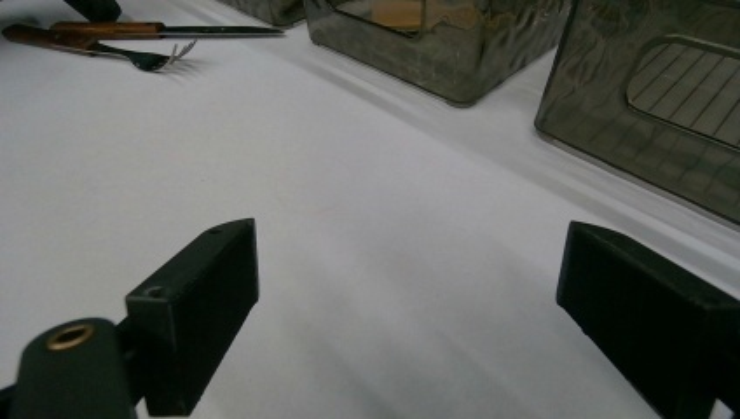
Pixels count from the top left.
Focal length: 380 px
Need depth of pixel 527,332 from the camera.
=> roughly 13.0 centimetres
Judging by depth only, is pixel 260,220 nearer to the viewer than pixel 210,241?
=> no
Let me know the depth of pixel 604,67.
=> roughly 15.8 centimetres
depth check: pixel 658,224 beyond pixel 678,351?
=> yes
